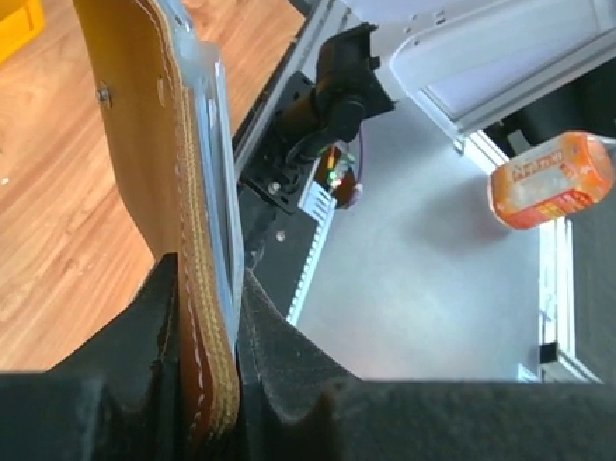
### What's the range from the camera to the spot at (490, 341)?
0.814 m

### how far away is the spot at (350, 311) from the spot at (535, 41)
0.310 m

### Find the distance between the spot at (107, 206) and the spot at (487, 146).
0.713 m

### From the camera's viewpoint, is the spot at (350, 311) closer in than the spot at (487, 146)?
Yep

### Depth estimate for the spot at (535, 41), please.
0.524 m

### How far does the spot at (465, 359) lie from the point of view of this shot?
0.760 m

